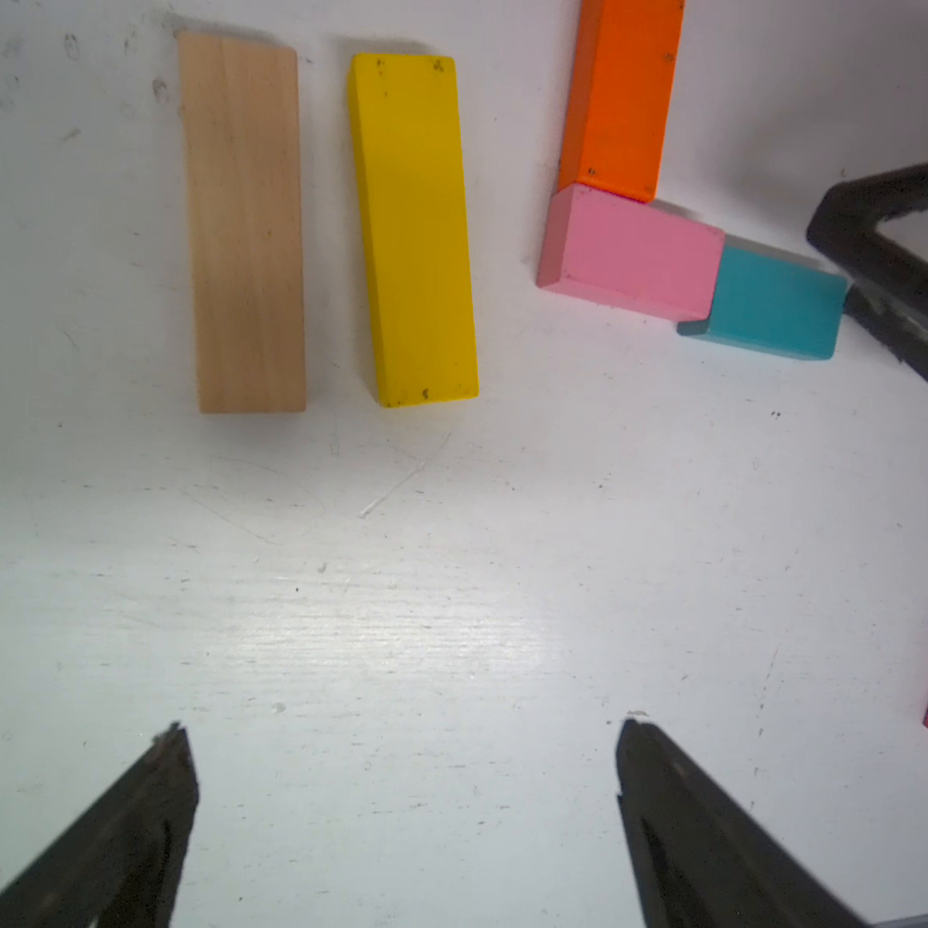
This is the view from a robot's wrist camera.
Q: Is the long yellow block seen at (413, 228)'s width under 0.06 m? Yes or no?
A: Yes
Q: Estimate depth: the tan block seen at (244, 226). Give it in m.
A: 0.139
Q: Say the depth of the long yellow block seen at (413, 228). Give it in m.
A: 0.149
